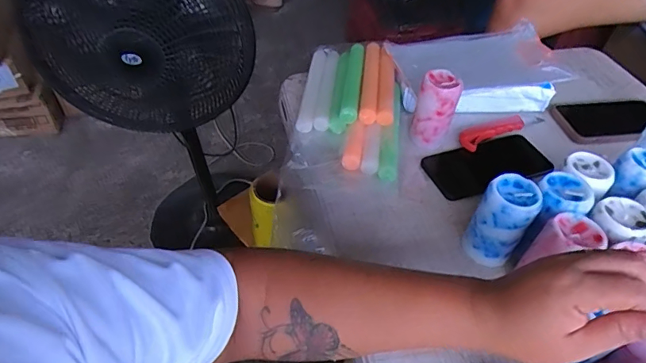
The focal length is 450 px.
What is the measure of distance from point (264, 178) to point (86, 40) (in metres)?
0.474

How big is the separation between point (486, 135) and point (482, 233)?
20.1 cm

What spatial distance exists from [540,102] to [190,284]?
0.576 metres

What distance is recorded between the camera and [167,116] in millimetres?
985

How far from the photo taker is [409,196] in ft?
1.770

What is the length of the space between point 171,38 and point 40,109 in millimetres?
1146

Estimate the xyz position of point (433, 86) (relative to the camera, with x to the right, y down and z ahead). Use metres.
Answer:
(0.134, -0.115, 0.544)

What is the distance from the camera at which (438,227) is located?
0.512 metres

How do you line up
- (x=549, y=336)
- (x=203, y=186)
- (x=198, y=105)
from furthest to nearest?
(x=203, y=186)
(x=198, y=105)
(x=549, y=336)

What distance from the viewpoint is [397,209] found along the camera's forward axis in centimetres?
52.6

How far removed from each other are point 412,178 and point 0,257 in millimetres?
437

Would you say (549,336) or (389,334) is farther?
(389,334)

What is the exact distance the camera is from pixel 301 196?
21.01 inches

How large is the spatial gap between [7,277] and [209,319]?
0.405 ft

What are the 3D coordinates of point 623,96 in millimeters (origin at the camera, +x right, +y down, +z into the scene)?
(480, -136, 716)

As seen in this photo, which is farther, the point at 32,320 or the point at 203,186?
the point at 203,186

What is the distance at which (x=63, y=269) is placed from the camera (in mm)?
235

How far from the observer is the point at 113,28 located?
2.603 feet

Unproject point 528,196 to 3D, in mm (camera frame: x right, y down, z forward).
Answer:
(196, 15, 429)

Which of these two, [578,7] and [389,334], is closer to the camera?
[389,334]

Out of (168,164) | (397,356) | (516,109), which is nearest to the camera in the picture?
(397,356)

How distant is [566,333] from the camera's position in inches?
11.17

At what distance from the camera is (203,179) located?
136.9 centimetres
